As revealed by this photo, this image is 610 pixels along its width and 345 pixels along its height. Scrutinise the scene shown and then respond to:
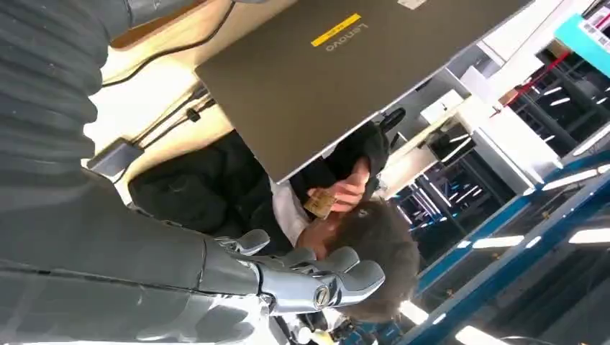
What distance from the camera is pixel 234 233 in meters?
0.61

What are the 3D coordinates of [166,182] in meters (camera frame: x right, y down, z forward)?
(-0.257, 0.014, 0.574)

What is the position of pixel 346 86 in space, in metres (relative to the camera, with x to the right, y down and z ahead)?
(0.048, -0.103, 0.363)

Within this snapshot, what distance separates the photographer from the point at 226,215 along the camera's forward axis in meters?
0.62

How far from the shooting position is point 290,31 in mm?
447

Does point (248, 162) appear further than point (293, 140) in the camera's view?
Yes

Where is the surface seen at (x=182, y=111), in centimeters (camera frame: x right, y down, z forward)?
(-21.1, -10.8, 53.2)

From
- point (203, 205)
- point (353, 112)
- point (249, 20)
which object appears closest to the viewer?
point (353, 112)

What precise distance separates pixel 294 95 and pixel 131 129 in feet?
0.95

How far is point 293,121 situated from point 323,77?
71 millimetres

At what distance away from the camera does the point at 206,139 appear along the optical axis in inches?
25.75

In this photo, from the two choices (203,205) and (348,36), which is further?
(203,205)

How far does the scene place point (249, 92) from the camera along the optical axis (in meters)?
0.41

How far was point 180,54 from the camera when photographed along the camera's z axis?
1.431ft

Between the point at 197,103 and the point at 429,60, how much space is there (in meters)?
0.38

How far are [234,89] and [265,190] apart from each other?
0.30 meters

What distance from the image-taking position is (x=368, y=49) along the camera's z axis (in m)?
0.38

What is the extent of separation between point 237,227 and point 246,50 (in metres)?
0.33

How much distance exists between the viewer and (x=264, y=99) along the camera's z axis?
1.283ft

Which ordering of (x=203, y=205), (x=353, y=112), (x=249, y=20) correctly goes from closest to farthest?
(x=353, y=112) < (x=249, y=20) < (x=203, y=205)

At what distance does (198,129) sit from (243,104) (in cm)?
24.9

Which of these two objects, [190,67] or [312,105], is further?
[190,67]

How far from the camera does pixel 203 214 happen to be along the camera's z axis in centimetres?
58.6
